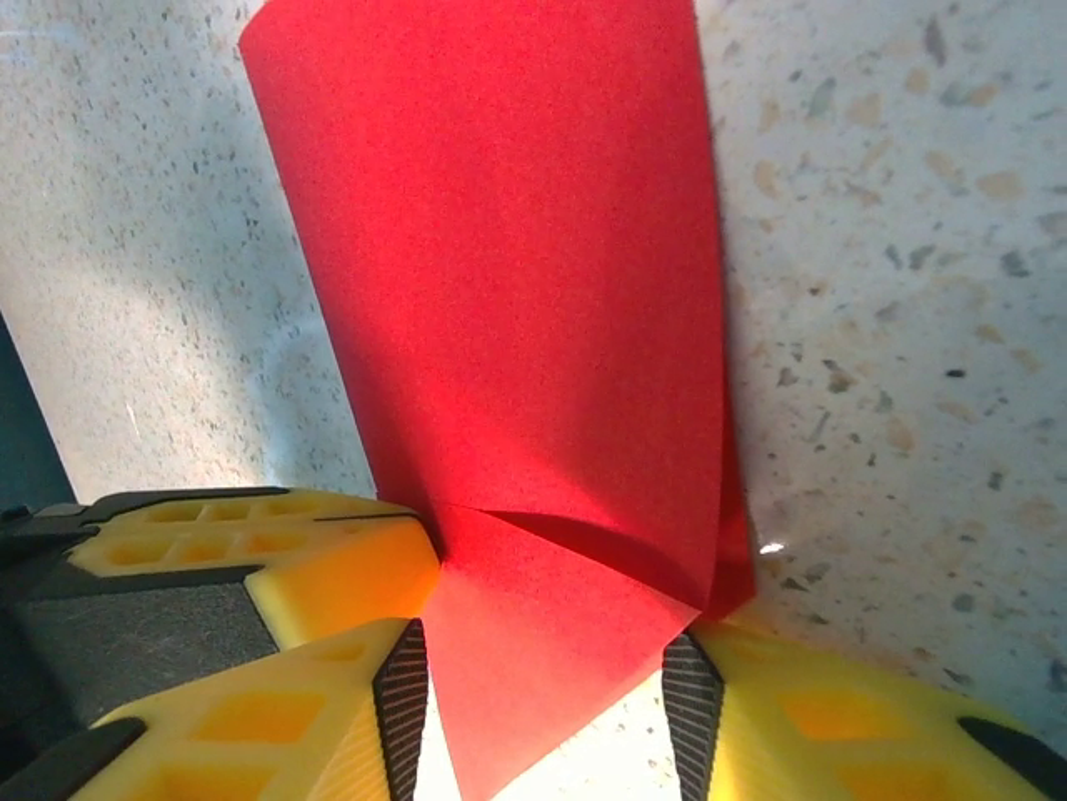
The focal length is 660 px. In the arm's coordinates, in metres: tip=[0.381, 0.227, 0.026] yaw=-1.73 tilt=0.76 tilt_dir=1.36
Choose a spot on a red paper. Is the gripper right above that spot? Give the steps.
Red paper: pixel (494, 166)
Going straight down, the gripper lands at: (616, 593)
Offset right in the picture ≈ -0.024 m
Offset up in the picture ≈ 0.063 m
Picture right, in the arm's axes = (cos(yaw), sin(yaw)) = (cos(-1.73), sin(-1.73)) = (-0.159, -0.987)
Picture up, in the arm's axes = (-sin(yaw), cos(yaw)) = (0.987, -0.159)
Move = offset right × picture right + offset up × picture up = -0.024 × (-0.159, -0.987) + 0.063 × (0.987, -0.159) = (0.066, 0.014) m
Goal = tip + move = (0.381, 0.227) + (0.066, 0.014) = (0.447, 0.241) m
Distance to move = √(0.066² + 0.014²) = 0.067 m
Lined up (within 0.02 m)? 0.067 ≥ 0.02, so no
